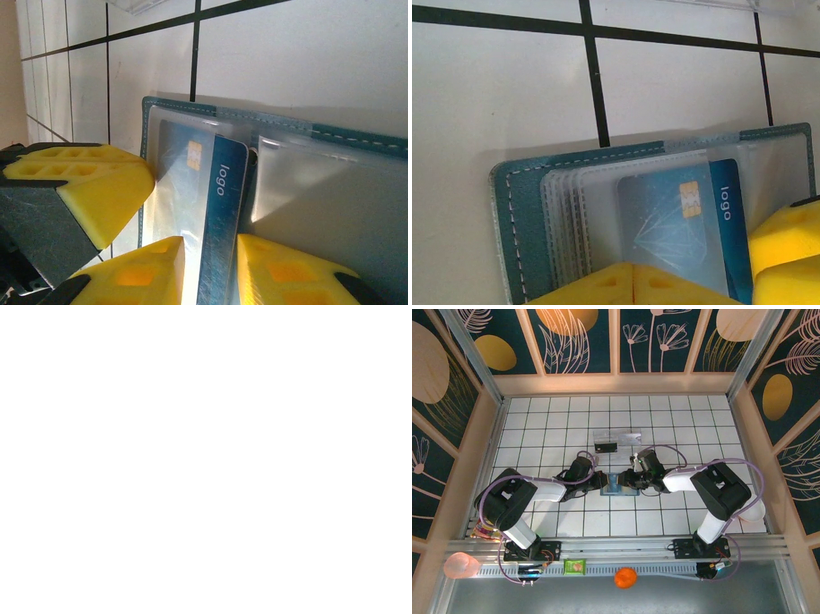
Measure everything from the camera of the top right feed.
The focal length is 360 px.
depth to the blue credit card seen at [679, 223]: 11.1 centimetres
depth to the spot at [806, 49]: 19.9 centimetres
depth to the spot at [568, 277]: 9.0 centimetres
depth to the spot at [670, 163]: 11.1 centimetres
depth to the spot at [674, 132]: 12.9 centimetres
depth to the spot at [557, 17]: 10.3 centimetres
